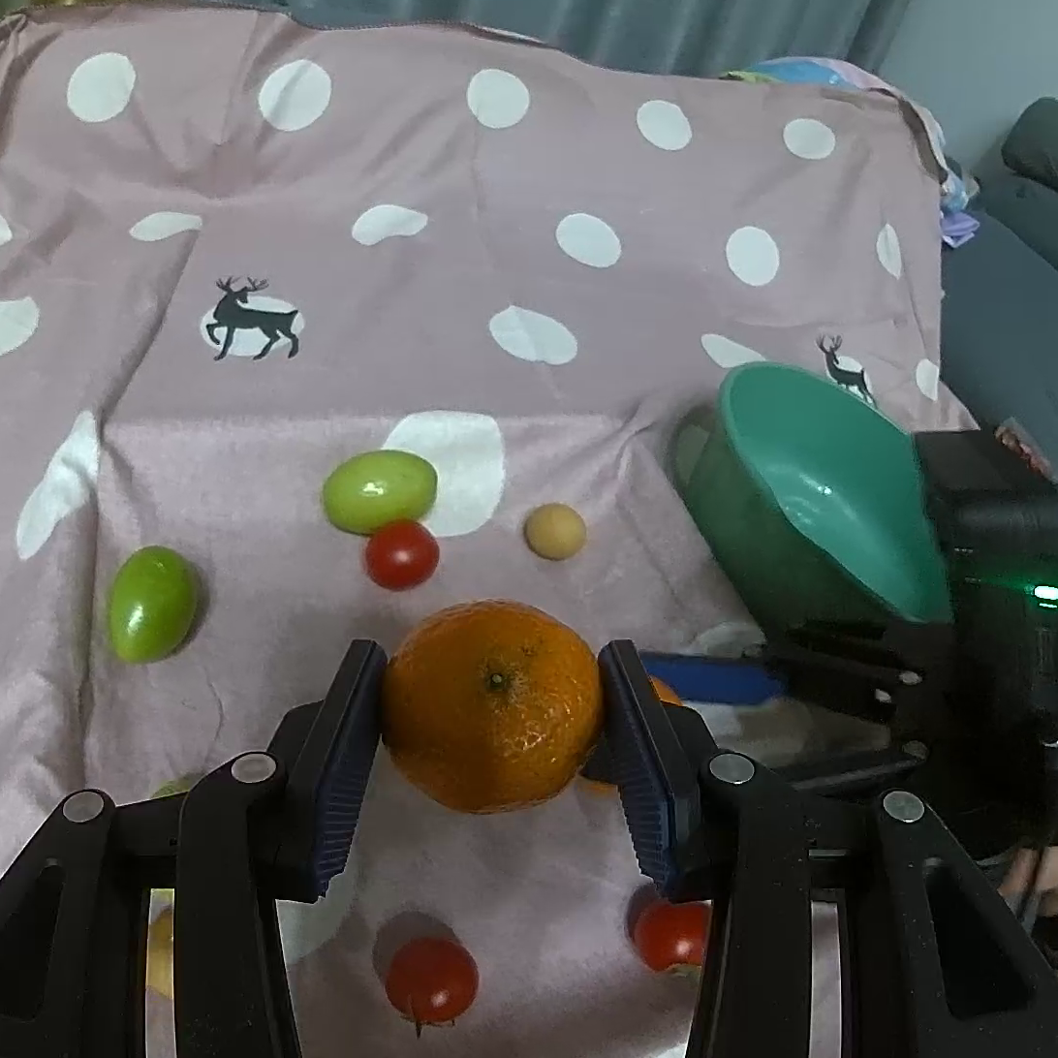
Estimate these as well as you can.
Operator: If the robot clears objects from left to right in the image, which does it pick first, the cherry tomato @ (400, 553) or the red tomato @ (669, 933)?
Robot: the cherry tomato
Operator: In 'the red tomato @ (669, 933) is ___ the camera than the cherry tomato @ (400, 553)', which phrase, farther from or closer to, would make the sentence right?
Robot: closer to
Operator: Scanning the image column by column from right to left, which do you reach first, the red tomato @ (669, 933) or the cherry tomato @ (400, 553)?
Robot: the red tomato
Operator: Suppose one were moved onto the camera's line of sight to the other, both keeping their distances. Which of the red tomato @ (669, 933) or the cherry tomato @ (400, 553) would be blocked?
Robot: the cherry tomato
